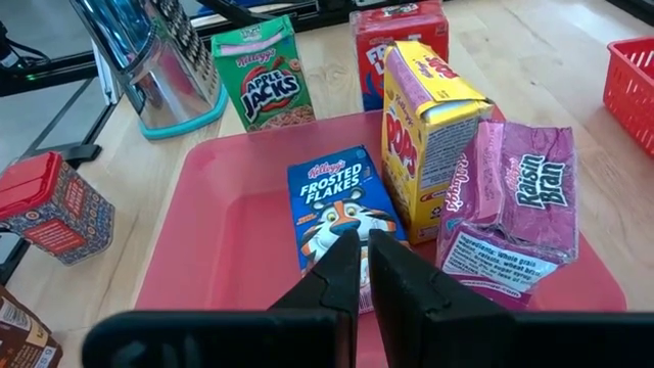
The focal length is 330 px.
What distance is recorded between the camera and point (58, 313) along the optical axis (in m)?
0.28

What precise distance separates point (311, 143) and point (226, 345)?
0.859 feet

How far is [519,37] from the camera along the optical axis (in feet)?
1.40

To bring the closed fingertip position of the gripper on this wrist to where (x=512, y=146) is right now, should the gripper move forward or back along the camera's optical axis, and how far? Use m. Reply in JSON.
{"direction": "forward", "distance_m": 0.038}

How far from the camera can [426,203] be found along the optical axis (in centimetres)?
20.8

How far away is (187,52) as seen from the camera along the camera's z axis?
15.39 inches

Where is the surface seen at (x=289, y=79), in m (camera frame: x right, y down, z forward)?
(-0.036, -0.100, 0.310)

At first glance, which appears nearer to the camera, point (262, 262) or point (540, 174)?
point (540, 174)

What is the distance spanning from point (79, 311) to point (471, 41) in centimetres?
52.6

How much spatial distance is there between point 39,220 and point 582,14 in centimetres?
64.8

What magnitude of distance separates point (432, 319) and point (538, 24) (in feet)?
1.72

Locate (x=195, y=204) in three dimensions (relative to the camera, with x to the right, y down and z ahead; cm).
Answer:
(-11.0, 1.6, 27.4)

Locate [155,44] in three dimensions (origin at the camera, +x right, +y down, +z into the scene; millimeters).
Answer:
(-190, -156, 362)

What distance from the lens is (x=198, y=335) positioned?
0.04 m

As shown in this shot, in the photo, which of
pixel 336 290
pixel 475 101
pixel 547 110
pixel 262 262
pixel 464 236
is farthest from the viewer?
pixel 547 110

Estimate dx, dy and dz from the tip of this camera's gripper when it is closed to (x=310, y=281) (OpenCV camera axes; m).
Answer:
(-0.014, 0.001, -0.040)

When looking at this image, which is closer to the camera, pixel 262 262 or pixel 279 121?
pixel 262 262

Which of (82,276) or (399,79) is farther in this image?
(82,276)

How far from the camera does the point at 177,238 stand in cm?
24.0

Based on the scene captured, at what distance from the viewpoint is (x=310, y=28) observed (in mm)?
553

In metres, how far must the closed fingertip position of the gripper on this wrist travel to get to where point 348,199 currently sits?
0.14

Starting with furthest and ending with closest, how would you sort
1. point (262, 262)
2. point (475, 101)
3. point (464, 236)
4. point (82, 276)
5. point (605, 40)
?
point (605, 40) > point (82, 276) > point (262, 262) > point (475, 101) > point (464, 236)

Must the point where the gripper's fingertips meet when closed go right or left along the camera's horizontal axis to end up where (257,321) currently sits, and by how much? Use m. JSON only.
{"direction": "left", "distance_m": 0.018}

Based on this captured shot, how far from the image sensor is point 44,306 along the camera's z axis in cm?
28.3

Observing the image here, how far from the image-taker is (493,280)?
5.48 inches

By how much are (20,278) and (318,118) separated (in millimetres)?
333

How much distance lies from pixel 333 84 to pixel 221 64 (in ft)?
0.59
